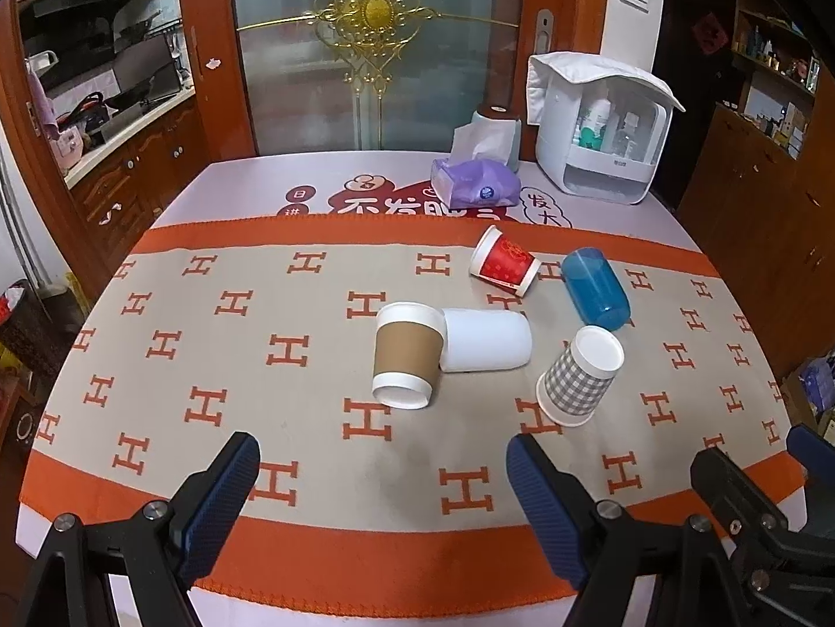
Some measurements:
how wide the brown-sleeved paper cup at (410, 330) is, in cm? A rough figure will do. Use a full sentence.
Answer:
Side to side, the width of the brown-sleeved paper cup at (410, 330) is about 6 centimeters.
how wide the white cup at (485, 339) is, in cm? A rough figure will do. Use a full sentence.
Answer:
Side to side, the width of the white cup at (485, 339) is about 6 centimeters.
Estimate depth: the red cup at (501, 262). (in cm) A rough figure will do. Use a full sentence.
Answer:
The red cup at (501, 262) has a depth from the camera of 42 centimeters.
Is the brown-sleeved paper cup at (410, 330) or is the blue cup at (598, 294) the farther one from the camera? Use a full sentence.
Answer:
Out of the brown-sleeved paper cup at (410, 330) and the blue cup at (598, 294), the one further from the camera is the blue cup.
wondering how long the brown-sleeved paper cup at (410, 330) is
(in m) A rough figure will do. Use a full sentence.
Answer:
At full length, the brown-sleeved paper cup at (410, 330) measures close to 0.11 meters.
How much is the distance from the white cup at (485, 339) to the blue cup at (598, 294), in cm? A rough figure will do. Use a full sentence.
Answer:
The blue cup at (598, 294) lies at a distance from the white cup at (485, 339) of about 18 centimeters.
